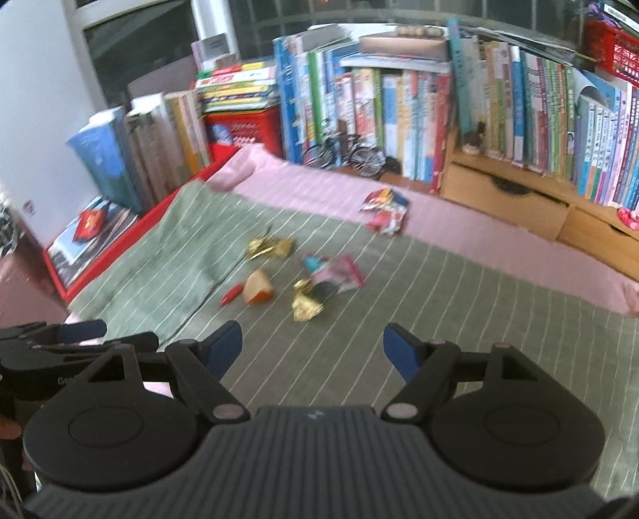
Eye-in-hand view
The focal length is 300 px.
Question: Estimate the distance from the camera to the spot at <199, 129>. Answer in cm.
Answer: 66.1

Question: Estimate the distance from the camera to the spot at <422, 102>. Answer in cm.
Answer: 46.1

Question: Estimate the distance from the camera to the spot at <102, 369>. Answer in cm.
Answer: 6.6

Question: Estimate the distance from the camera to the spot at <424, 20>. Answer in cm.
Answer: 51.7

